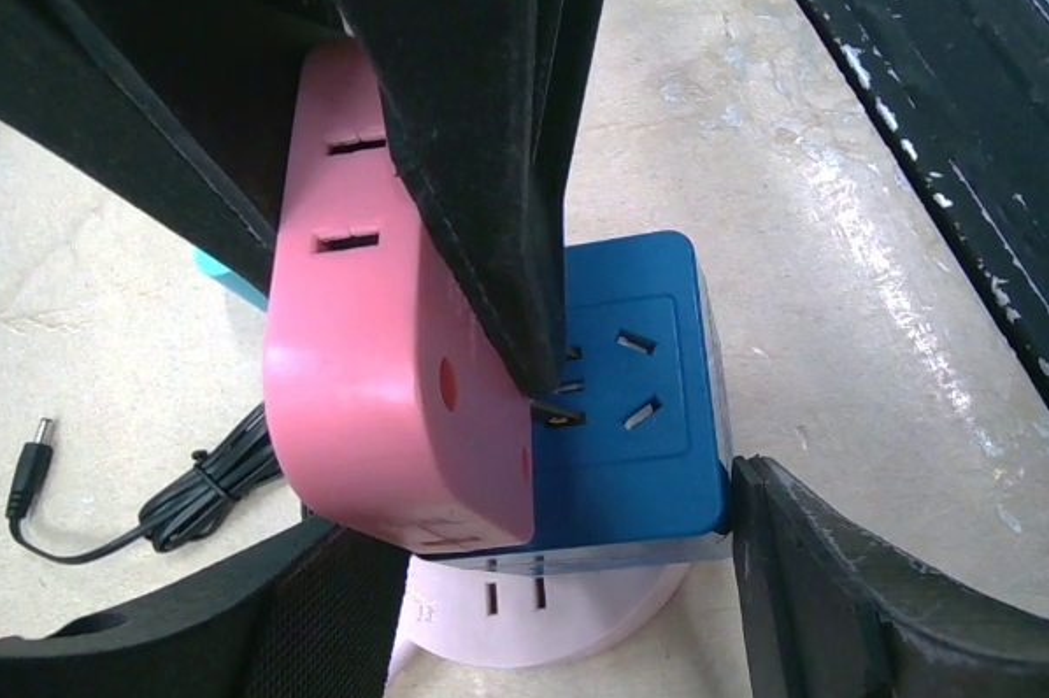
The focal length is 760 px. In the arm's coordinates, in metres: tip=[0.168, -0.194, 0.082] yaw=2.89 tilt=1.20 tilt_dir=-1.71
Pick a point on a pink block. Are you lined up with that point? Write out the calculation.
Pink block: pixel (399, 409)
Spot straight below the gripper: (585, 477)
Error right in the image ≈ 0.005 m (as if seen from straight overhead; perspective puts the point's pixel left of the landing spot)
Error up in the image ≈ -0.008 m (as if seen from straight overhead; perspective puts the point's pixel above the landing spot)
Image right, in the arm's axes = (cos(yaw), sin(yaw)) = (cos(2.89), sin(2.89)) = (-0.969, 0.249)
Image up, in the arm's axes = (-sin(yaw), cos(yaw)) = (-0.249, -0.969)
Move = error right · image right + error up · image up = 0.005 · (-0.969, 0.249) + (-0.008) · (-0.249, -0.969) = (-0.003, 0.009) m
Goal = tip + move = (0.168, -0.194) + (-0.003, 0.009) = (0.165, -0.185) m
Length of the move = √((-0.003)² + 0.009²) = 0.009 m
Lined up (within 0.02 m)? 0.009 < 0.02, so yes
